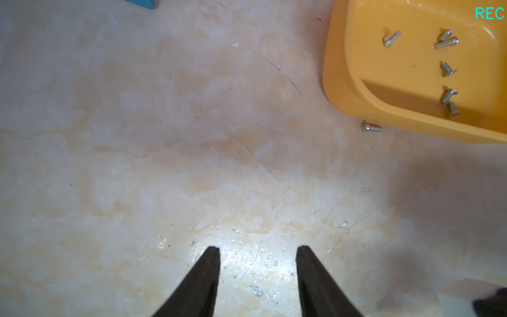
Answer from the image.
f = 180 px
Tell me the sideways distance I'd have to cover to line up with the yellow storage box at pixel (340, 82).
Right by 75 millimeters.
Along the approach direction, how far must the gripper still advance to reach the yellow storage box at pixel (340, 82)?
105 millimeters.
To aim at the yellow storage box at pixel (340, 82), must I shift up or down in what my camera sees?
Up.
